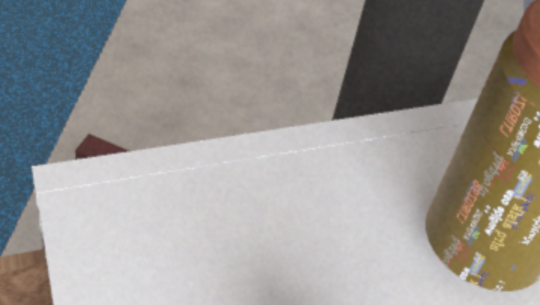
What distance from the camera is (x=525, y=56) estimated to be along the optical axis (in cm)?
30.9

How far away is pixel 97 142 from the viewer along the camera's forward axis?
40.66 inches

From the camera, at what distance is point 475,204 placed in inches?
14.17

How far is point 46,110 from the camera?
2058 mm

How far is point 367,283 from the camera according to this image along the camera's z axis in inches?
15.39

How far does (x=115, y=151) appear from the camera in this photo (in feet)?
3.370

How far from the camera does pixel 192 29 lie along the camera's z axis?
4.137ft

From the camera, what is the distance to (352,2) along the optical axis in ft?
4.447

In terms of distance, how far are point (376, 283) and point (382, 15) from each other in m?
0.175

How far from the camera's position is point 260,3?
1323 millimetres

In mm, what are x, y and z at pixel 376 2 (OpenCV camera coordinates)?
(64, -91, 491)

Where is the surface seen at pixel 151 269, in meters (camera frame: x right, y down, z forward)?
(-0.055, 0.054, 0.380)

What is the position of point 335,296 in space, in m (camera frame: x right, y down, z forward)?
(0.030, 0.067, 0.384)
